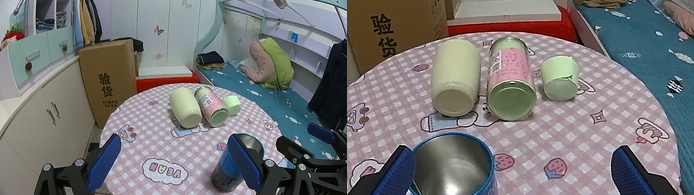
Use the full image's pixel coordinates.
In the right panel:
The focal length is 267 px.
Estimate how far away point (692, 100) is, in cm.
81.7
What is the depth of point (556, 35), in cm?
155.8
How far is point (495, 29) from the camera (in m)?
1.532
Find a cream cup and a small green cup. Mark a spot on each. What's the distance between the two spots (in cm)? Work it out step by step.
Cream cup: pixel (455, 77), depth: about 35.5 cm
Small green cup: pixel (558, 78), depth: about 37.7 cm
Gap across the image: about 14.3 cm
Depth gap = 37.7 - 35.5 = 2.2 cm
Total distance = sqrt(gap across the image^2 + depth gap^2) = sqrt(14.3^2 + 2.2^2) = 14.5 cm
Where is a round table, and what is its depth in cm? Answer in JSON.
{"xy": [556, 143], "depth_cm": 33.7}
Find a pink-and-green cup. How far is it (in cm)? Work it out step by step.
Position in the image: (511, 80)
Edges: (488, 79), (532, 79)
Apparent size = 532 - 488 = 44 px
Actual size: about 6.1 cm
Depth = focal length * actual size / apparent size = 267 * 6.1 / 44 = 37.0 cm
